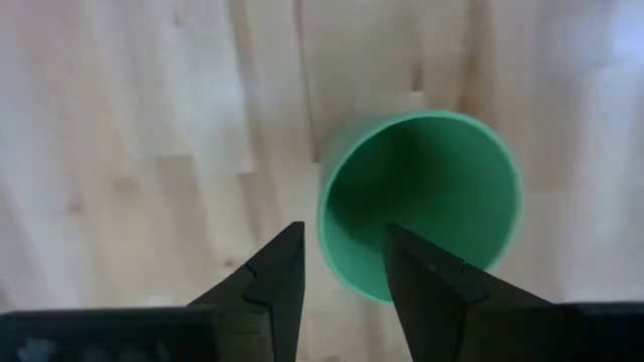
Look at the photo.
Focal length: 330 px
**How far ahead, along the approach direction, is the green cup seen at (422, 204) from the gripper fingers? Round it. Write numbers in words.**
nine centimetres

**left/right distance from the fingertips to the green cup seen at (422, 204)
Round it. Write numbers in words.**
right five centimetres

